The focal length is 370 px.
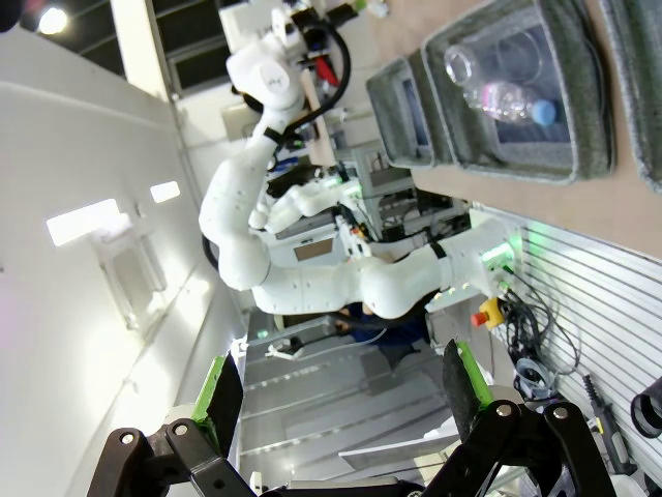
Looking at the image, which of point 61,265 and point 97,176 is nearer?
point 61,265

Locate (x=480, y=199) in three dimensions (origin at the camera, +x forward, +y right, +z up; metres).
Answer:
(0.691, 0.294, 0.118)

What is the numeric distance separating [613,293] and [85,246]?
2897 mm

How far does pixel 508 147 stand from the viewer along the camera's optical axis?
0.531m

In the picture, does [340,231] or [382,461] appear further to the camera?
[340,231]

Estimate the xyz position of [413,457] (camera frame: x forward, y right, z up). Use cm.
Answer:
(89.0, 22.2, -51.9)

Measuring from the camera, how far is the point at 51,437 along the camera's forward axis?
133.0cm

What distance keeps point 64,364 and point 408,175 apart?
2460 millimetres

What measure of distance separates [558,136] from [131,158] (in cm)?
432.8

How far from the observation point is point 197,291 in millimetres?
4597

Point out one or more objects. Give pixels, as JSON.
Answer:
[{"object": "clear plastic cup", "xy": [468, 62]}, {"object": "clear bottle", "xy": [507, 101]}]

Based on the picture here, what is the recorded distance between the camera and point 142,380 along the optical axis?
2.458 m

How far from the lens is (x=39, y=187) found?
1933 mm

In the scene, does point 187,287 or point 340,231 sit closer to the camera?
point 340,231

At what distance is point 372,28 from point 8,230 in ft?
6.658

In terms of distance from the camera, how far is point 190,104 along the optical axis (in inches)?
232.80

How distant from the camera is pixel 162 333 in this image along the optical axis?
314.9 cm

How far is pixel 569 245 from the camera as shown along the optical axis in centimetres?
64.3
